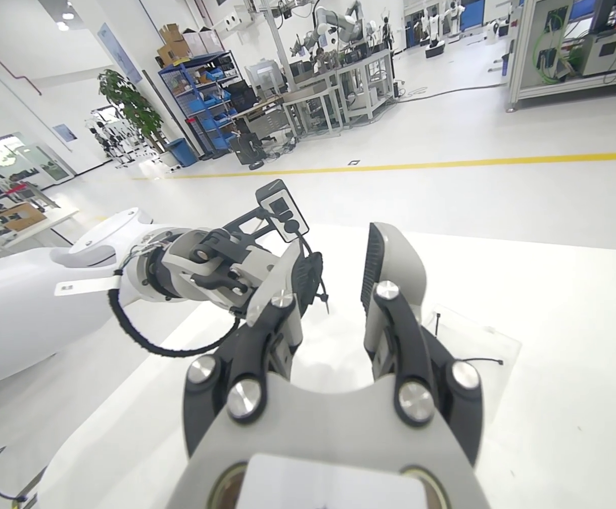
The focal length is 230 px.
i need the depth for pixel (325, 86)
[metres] 3.25 m
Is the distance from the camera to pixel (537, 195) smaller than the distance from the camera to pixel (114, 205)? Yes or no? yes
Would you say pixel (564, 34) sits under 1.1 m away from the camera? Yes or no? no
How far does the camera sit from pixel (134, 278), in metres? 0.22 m
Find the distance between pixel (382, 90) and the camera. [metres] 3.49 m
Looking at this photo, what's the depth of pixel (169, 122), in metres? 4.42 m
